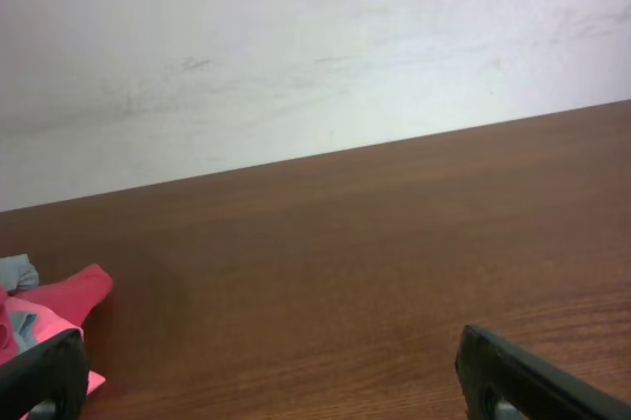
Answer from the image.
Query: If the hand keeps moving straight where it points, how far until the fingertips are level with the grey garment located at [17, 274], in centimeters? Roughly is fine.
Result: 22 centimeters
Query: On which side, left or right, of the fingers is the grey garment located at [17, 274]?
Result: left
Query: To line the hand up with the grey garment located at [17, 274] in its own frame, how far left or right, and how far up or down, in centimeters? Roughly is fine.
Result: left 24 centimeters, down 14 centimeters
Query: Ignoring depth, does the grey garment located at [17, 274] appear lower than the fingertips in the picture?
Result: no
